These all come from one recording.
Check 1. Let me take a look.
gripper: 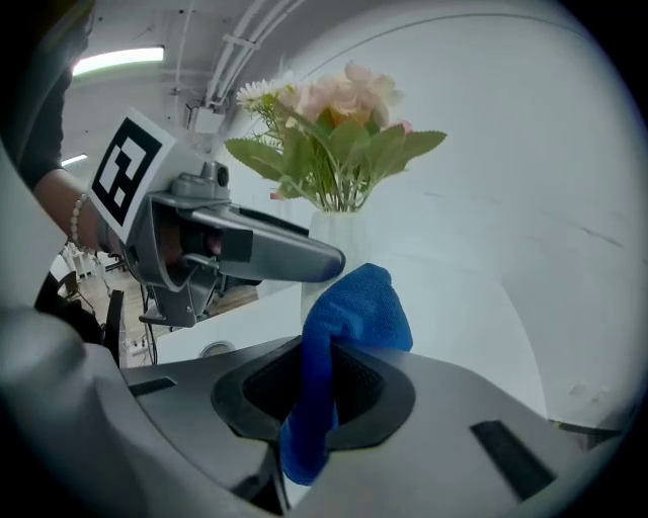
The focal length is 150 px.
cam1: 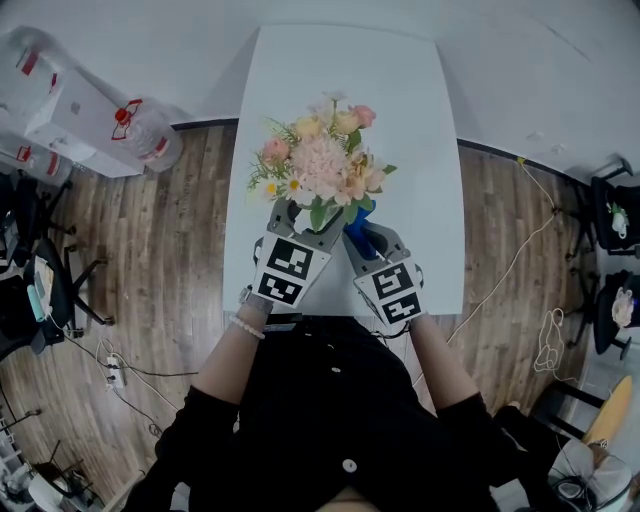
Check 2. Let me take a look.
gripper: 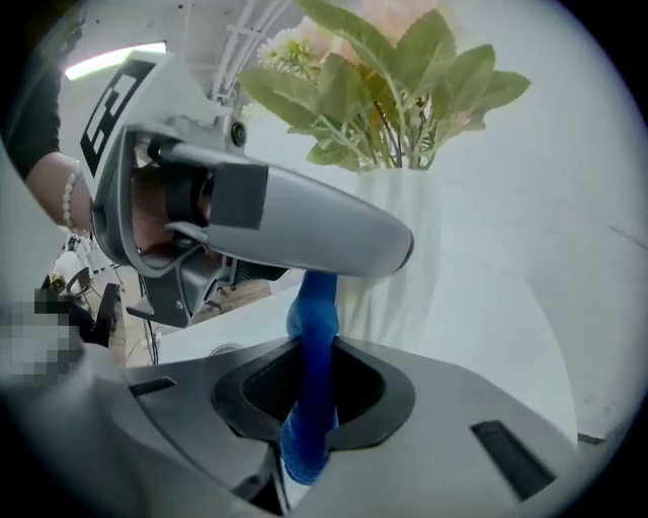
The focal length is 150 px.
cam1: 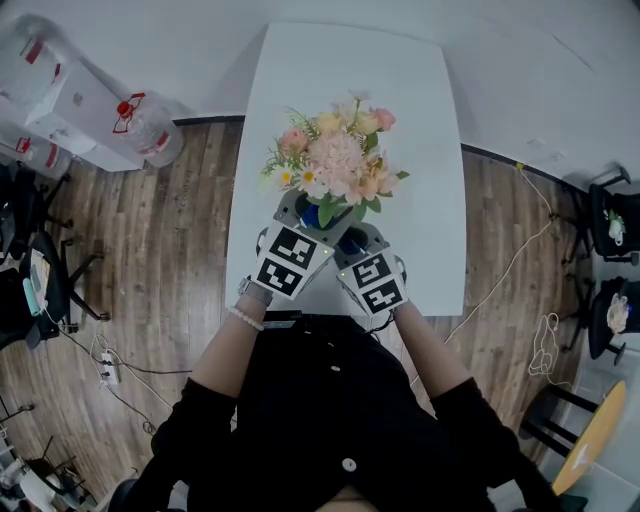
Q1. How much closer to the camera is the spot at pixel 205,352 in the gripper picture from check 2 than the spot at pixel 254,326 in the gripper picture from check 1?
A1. 9.5 cm

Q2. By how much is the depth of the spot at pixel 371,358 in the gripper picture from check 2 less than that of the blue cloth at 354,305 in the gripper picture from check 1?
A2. 3.2 cm

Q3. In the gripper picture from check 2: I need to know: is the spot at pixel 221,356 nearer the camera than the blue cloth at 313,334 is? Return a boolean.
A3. true

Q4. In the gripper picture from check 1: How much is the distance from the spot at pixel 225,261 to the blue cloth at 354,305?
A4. 8.9 cm

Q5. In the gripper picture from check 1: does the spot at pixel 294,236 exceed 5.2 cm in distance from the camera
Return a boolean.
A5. true

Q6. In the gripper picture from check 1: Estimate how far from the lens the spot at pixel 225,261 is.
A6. 8.1 cm

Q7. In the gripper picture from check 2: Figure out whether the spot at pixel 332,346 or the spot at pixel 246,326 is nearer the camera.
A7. the spot at pixel 332,346

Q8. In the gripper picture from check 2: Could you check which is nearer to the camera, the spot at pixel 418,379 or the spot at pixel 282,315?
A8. the spot at pixel 418,379

